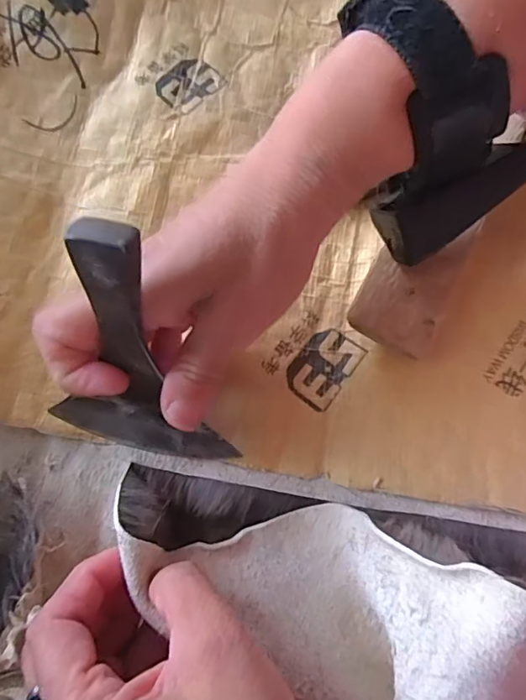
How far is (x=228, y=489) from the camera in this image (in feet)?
0.826

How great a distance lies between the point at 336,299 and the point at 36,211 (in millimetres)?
171

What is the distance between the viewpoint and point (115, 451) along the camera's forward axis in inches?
10.17

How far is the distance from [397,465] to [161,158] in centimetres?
21.1

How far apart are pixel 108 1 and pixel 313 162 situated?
8.87 inches

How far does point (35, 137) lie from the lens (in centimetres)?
29.4

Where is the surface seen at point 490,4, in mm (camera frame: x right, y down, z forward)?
(73, -112, 167)

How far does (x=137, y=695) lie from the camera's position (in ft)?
0.565

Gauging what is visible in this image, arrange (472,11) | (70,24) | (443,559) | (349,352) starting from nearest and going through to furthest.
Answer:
(472,11) < (443,559) < (349,352) < (70,24)

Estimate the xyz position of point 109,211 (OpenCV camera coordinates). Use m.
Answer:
(-0.085, -0.076, 0.284)

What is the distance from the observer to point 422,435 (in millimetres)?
252

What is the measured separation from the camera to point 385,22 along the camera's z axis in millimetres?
178

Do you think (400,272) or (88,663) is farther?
(400,272)

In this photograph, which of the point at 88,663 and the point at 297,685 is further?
the point at 297,685

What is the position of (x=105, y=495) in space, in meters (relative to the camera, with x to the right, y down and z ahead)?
(-0.077, 0.071, 0.253)

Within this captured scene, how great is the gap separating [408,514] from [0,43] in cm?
34.1

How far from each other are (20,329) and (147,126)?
0.447 feet

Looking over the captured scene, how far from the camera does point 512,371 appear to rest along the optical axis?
10.08 inches

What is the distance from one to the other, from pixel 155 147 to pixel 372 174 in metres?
0.150

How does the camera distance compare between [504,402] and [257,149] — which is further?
[504,402]

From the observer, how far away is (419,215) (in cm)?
22.8

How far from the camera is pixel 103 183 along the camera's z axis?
291mm

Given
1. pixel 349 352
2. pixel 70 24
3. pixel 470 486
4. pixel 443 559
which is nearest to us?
pixel 443 559
